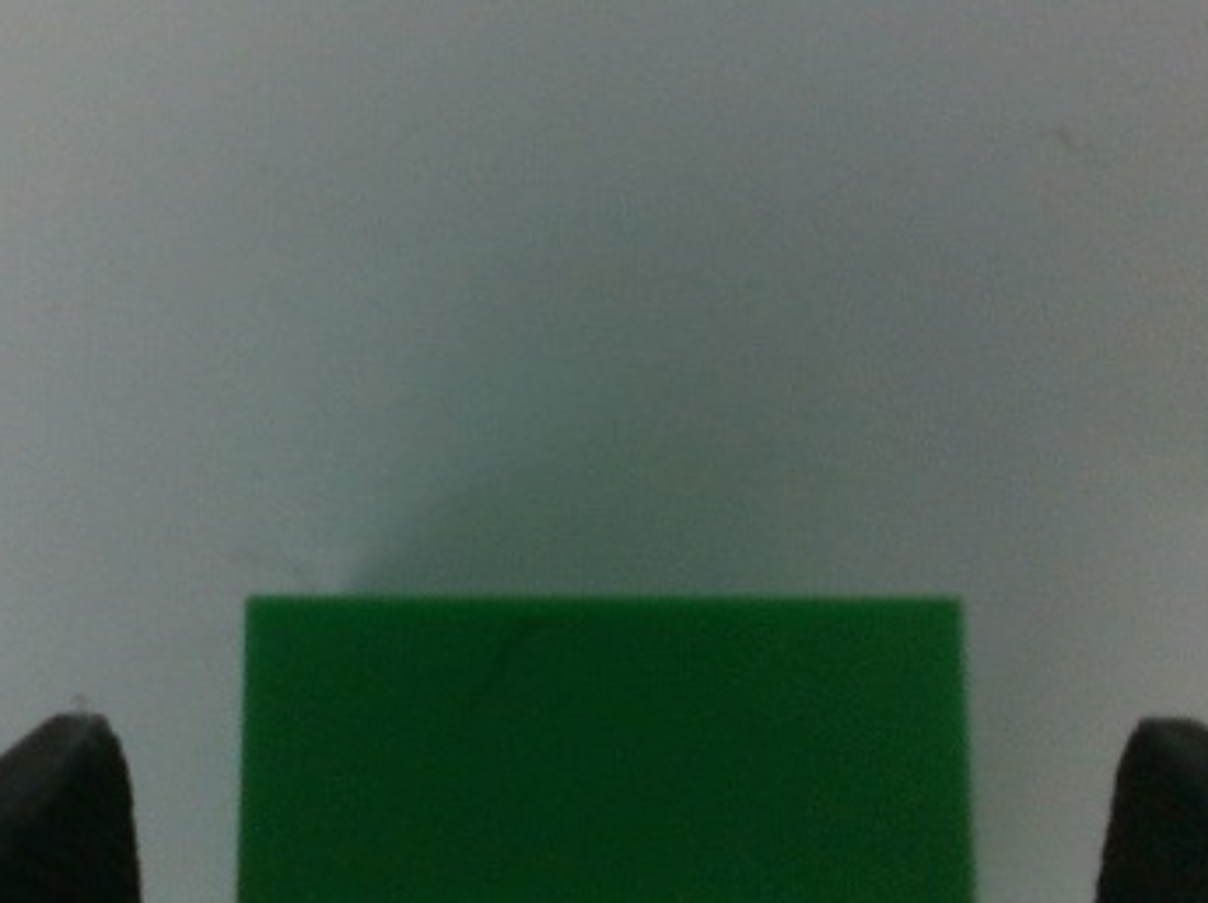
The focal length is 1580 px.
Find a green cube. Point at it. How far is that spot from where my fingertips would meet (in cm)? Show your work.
Where the fingertips would meet: pixel (603, 861), depth: about 11.9 cm
Green cube: pixel (604, 824), depth: about 11.2 cm
Ahead = object depth - fingertip depth = 11.2 - 11.9 = -0.7 cm
Right of the fingertips: about 0.0 cm
Down from the fingertips: about -0.4 cm
Total distance = sqrt(ahead^2 + right^2 + down^2) = sqrt((-0.7)^2 + 0.0^2 + (-0.4)^2) = 0.8 cm
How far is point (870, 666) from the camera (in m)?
0.122
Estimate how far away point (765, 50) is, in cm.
16.1
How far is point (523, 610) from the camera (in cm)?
11.5
